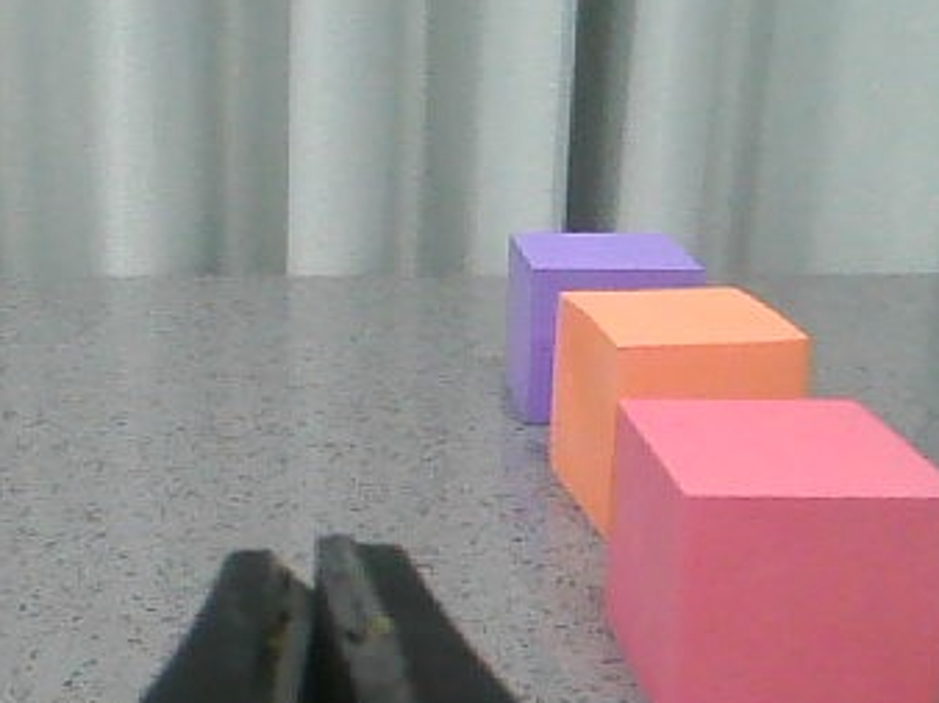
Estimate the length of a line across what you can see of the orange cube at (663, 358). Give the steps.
True span ≈ 7.6 cm
Endpoints: (550, 437), (752, 298)
Span in pixels = √((752 - 550)² + (437 - 298)²) = 245 px
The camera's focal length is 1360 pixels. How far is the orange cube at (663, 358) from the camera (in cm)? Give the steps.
Distance = focal length × true span / span in pixels = 1360 × 7.6 / 245 = 42.2 cm
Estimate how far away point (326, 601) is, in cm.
10.8
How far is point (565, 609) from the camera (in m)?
0.362
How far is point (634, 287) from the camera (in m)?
0.483
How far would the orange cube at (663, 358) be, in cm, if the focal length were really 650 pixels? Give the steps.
Distance = focal length × true span / span in pixels = 650 × 7.6 / 245 = 20.2 cm
